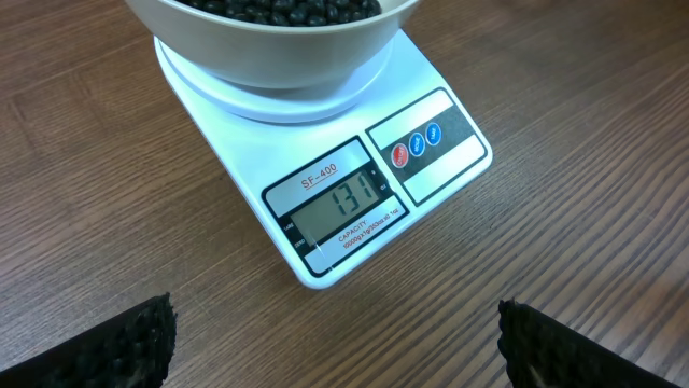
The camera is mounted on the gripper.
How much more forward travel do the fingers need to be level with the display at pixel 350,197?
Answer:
about 10.8 centimeters
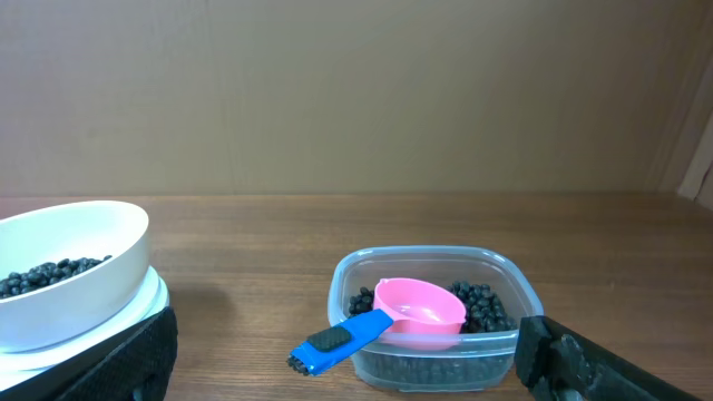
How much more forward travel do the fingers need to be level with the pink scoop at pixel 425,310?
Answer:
about 17.9 centimeters
